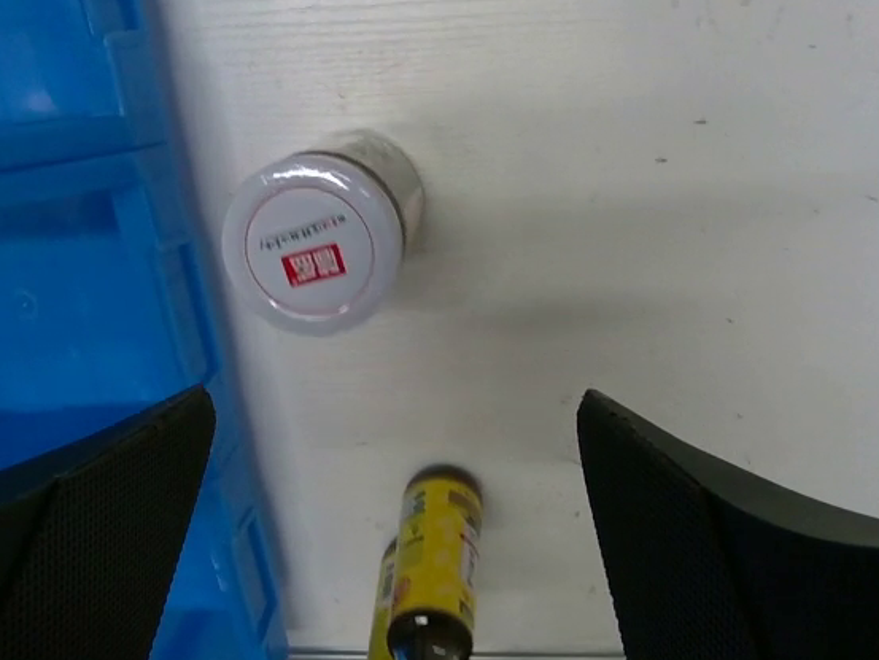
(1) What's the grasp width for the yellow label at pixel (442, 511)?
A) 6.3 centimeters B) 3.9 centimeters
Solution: B
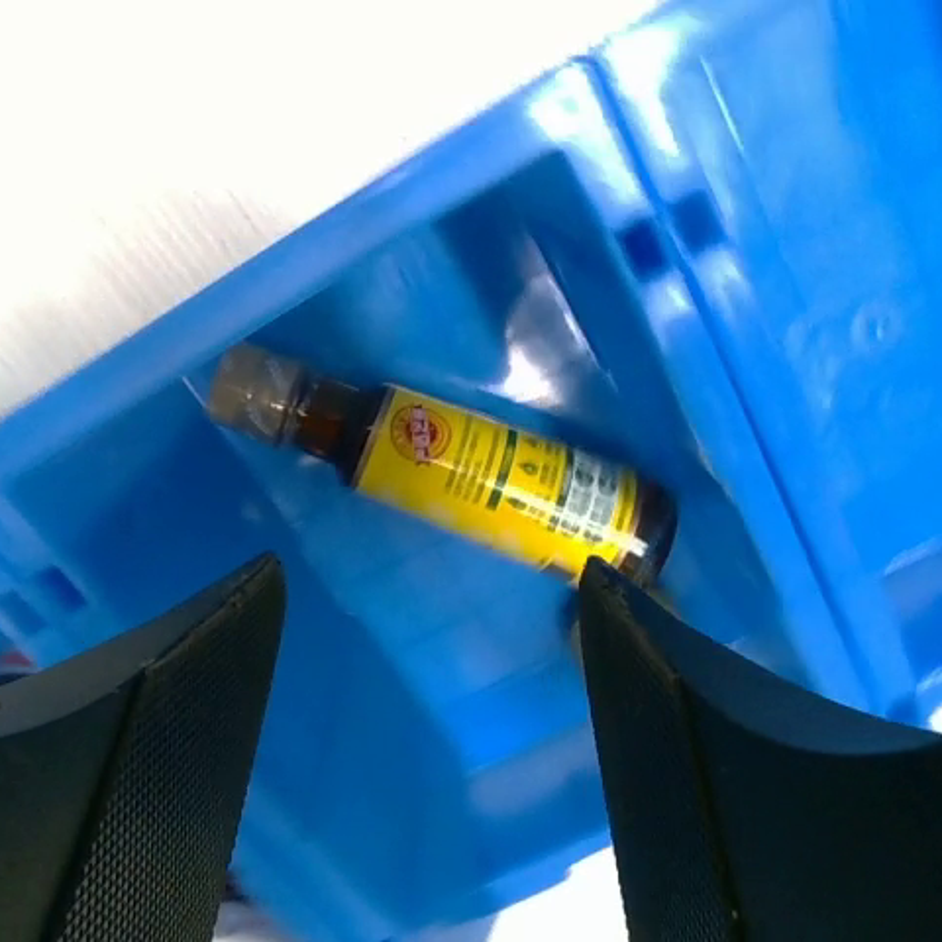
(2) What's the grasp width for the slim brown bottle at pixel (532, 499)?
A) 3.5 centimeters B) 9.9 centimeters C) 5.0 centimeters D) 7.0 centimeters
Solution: A
